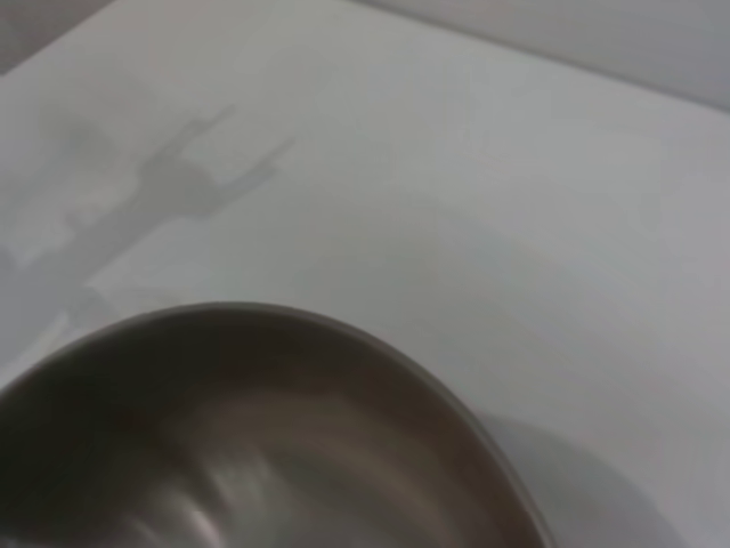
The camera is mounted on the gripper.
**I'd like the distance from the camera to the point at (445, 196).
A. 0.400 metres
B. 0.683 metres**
A. 0.400 metres

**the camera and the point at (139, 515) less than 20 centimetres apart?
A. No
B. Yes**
A. No

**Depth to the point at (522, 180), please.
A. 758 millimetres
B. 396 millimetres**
B. 396 millimetres

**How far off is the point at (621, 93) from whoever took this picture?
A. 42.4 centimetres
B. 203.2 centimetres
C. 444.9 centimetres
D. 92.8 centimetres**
A. 42.4 centimetres

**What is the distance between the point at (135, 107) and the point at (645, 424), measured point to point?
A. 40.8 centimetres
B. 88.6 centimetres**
A. 40.8 centimetres

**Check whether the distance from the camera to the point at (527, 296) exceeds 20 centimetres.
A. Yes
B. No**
A. Yes

